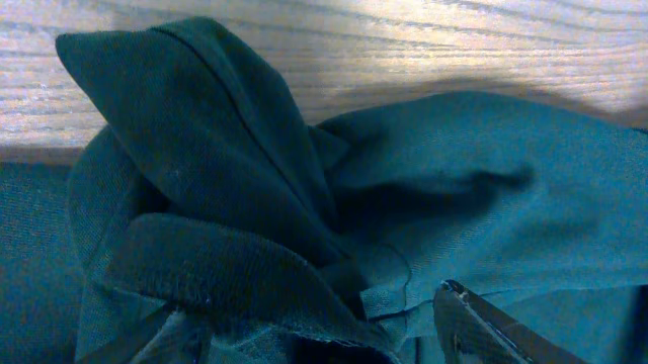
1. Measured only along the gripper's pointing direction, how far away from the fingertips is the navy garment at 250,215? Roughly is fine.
3cm.
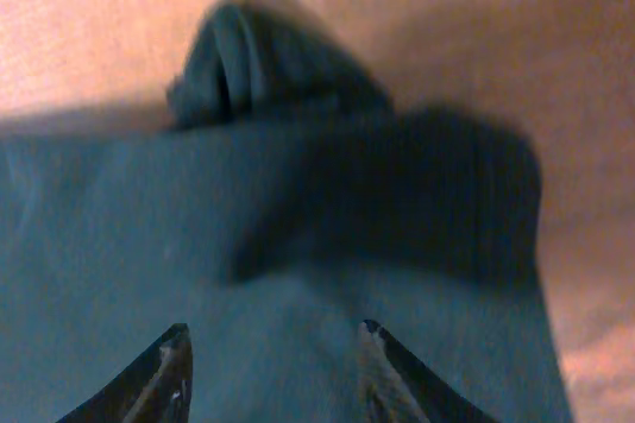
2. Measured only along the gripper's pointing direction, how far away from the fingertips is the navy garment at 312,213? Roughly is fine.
6cm.
